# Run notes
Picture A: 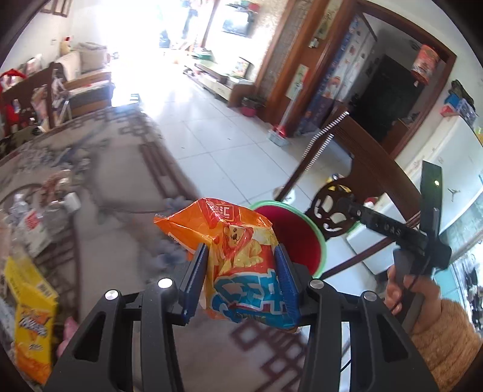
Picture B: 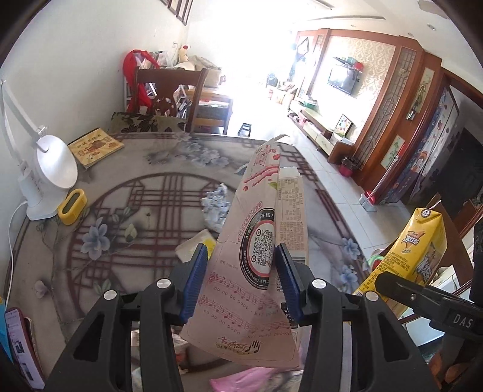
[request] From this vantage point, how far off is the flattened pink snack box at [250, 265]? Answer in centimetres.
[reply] 10.4 cm from the camera.
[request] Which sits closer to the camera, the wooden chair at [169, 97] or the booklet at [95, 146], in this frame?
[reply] That's the booklet.
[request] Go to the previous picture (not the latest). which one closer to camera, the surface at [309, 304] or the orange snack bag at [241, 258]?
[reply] It's the surface at [309, 304].
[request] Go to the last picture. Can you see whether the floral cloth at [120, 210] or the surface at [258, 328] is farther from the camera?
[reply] The farther one is the floral cloth at [120, 210].
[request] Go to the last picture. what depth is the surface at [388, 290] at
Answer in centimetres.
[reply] About 9.7 cm from the camera.
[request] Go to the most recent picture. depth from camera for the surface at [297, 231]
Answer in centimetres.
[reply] Looks like 12.4 cm.
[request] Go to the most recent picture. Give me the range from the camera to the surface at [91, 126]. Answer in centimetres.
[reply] The camera is 56.0 cm from the surface at [91, 126].
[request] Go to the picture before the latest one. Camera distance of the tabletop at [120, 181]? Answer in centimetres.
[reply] That's 30.5 cm.
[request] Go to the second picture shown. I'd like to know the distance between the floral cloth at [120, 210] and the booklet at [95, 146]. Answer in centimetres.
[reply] My estimate is 32.4 cm.
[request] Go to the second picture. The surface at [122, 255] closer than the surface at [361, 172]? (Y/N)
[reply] Y
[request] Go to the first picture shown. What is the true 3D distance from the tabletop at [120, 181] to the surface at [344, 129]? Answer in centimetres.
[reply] It's about 58.2 cm.
